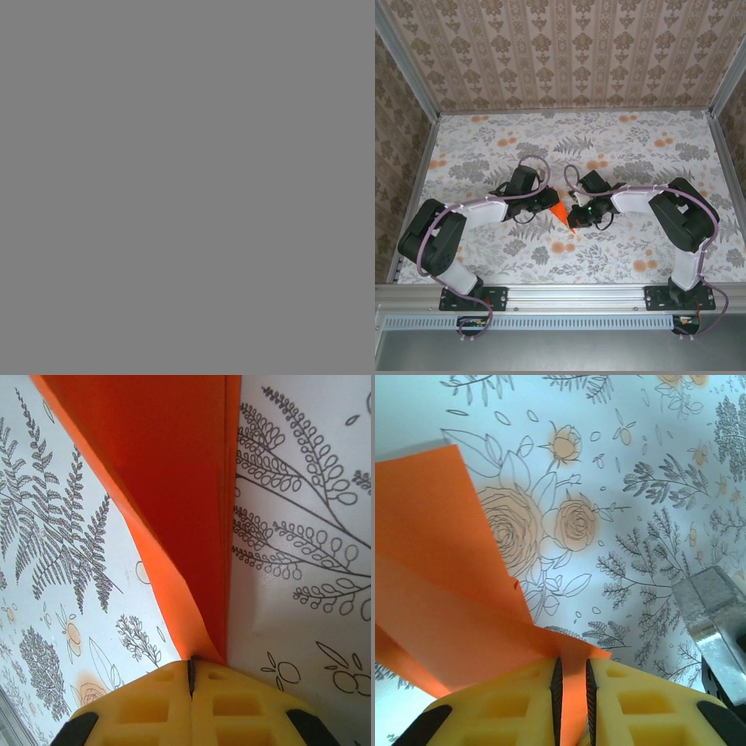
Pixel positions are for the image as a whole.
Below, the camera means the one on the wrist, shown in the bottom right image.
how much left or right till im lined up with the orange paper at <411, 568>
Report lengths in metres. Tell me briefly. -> For the orange paper at <411, 568>: 0.055 m to the left.
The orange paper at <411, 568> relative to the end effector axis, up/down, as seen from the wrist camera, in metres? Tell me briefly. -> 0.025 m up in the tool frame.
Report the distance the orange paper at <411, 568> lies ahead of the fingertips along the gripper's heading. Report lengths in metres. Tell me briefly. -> The orange paper at <411, 568> is 0.021 m ahead.
